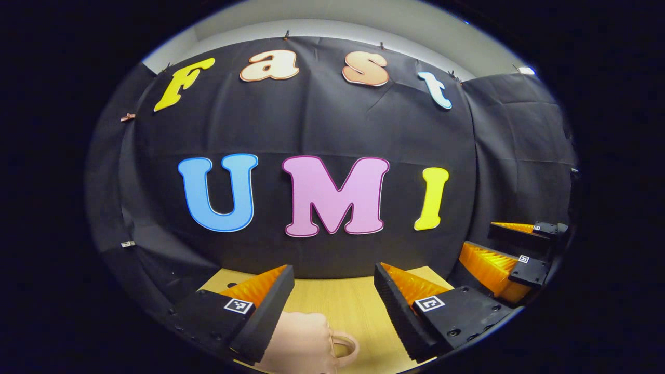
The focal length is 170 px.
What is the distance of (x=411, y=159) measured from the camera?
58.5 cm

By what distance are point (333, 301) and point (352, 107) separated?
0.853 meters

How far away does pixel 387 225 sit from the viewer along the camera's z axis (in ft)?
2.042

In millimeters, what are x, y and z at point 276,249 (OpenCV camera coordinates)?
(-217, 266, 587)

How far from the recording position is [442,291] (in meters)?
0.072

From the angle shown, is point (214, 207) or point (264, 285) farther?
point (214, 207)

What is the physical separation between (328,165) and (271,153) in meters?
0.198

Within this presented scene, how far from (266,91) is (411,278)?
68.0cm

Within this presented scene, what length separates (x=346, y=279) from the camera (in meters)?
0.703

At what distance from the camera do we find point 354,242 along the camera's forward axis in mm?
611

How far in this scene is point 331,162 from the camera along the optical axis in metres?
0.535

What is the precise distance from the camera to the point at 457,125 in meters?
0.577

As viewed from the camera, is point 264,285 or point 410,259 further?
point 410,259

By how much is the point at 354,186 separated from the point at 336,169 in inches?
3.43

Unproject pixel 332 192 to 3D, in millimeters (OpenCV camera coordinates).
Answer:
(0, 12, 549)

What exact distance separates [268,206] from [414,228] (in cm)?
60.2

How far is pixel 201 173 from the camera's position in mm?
511

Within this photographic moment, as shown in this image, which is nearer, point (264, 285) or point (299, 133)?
point (264, 285)

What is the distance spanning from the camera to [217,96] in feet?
1.536

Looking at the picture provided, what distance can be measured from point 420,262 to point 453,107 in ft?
2.973

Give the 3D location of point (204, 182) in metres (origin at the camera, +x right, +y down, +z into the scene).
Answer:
(-0.508, -0.035, 0.519)
